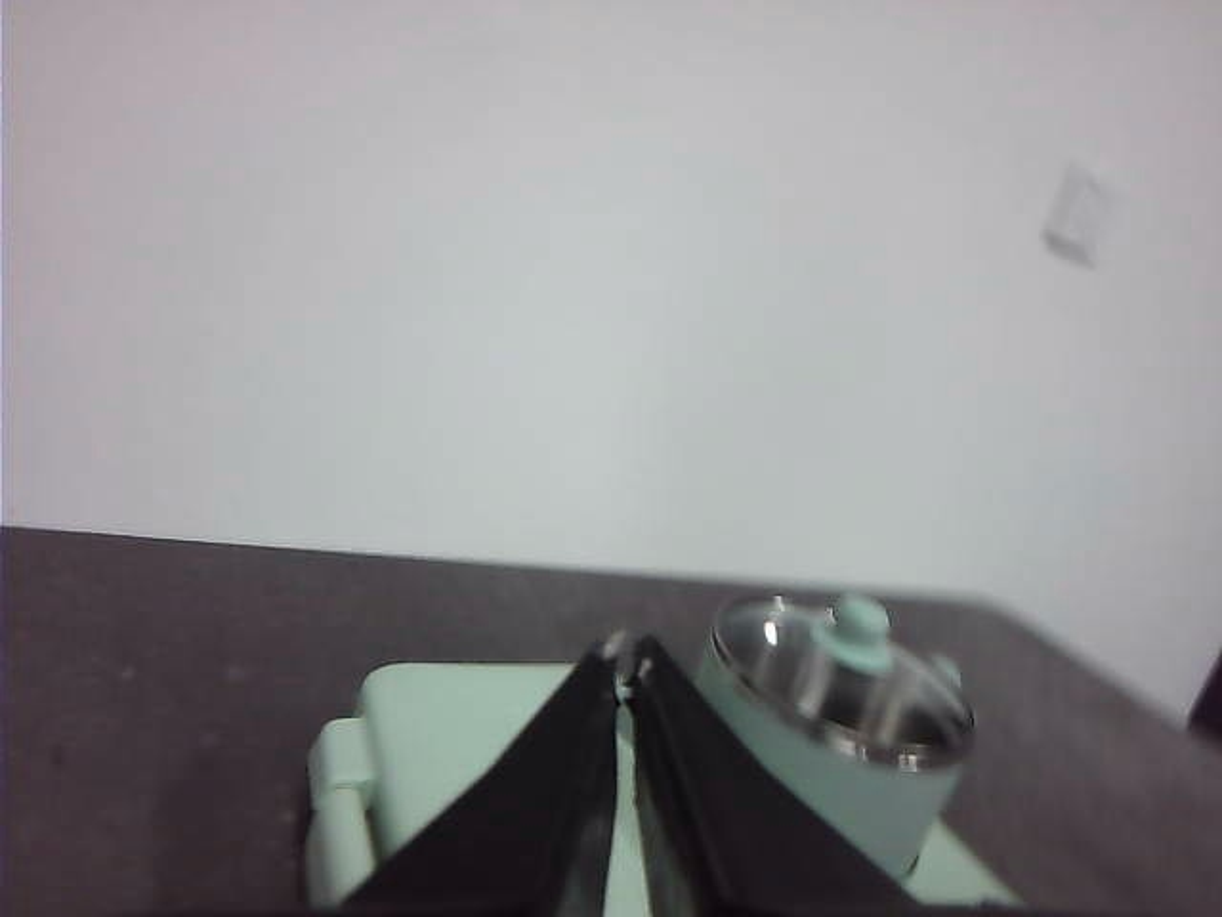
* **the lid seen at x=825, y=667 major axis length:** 15.4 cm
